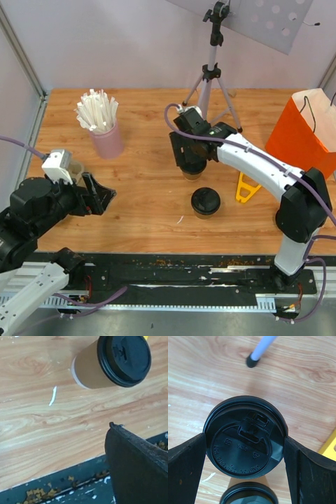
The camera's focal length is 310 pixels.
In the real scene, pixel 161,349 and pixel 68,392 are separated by 24.9 cm, point to point.
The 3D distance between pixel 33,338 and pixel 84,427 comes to 16.3 cm.
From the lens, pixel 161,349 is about 64.4 cm away.
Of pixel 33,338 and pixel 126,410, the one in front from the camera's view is pixel 33,338.
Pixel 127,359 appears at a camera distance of 44.0 cm.
